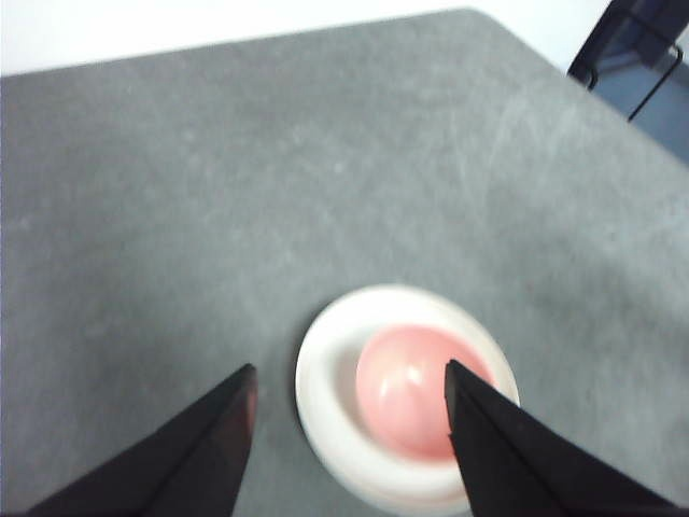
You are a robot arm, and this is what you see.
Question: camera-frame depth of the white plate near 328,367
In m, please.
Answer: 0.435 metres

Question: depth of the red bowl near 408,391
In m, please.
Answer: 0.441 metres

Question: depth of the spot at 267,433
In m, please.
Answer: 0.397 metres

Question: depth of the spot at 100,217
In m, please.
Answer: 0.480 metres

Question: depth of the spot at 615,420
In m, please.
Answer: 0.485 metres

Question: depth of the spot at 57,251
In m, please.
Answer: 0.447 metres

